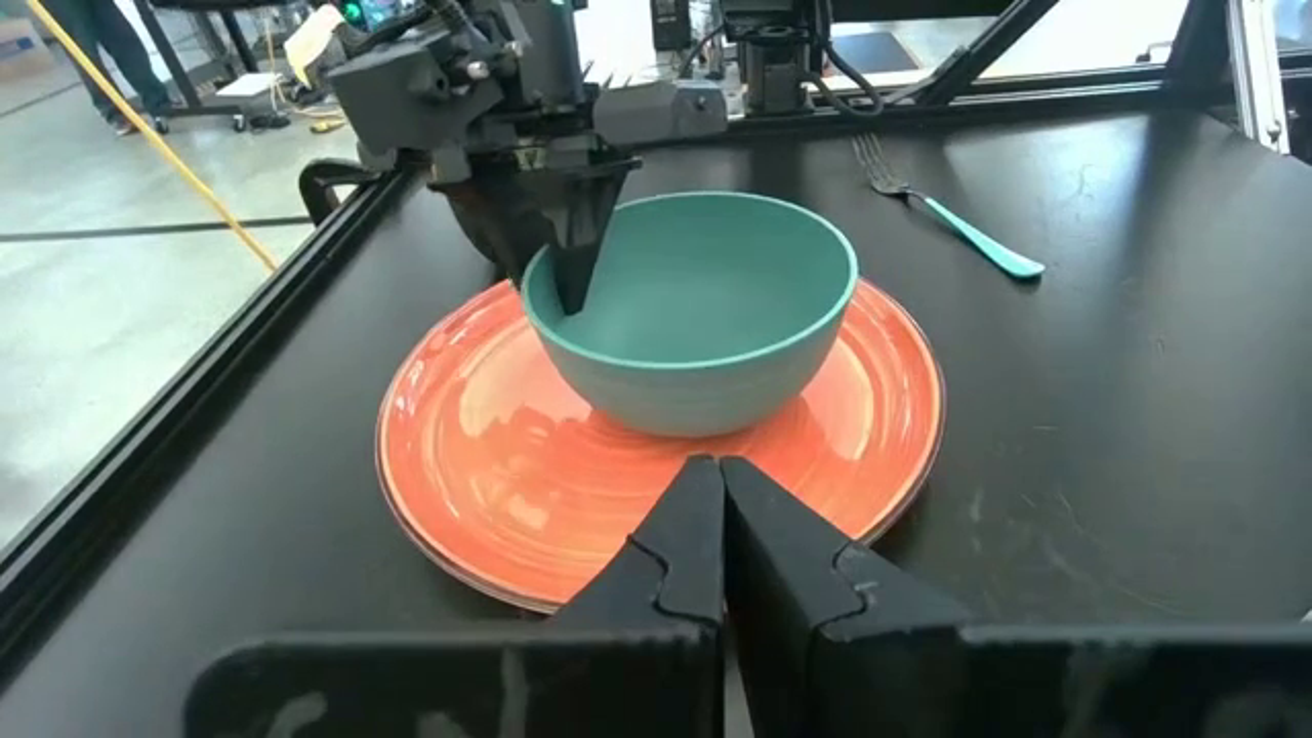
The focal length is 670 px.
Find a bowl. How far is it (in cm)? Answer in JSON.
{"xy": [693, 345], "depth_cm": 34.5}
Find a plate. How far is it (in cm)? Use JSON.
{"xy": [525, 482], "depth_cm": 29.9}
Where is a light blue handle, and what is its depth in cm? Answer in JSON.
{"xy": [1021, 267], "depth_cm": 40.3}
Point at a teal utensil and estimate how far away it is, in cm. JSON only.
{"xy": [890, 185], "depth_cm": 50.9}
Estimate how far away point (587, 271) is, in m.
0.311
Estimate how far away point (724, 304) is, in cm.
34.5
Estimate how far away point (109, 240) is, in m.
2.730
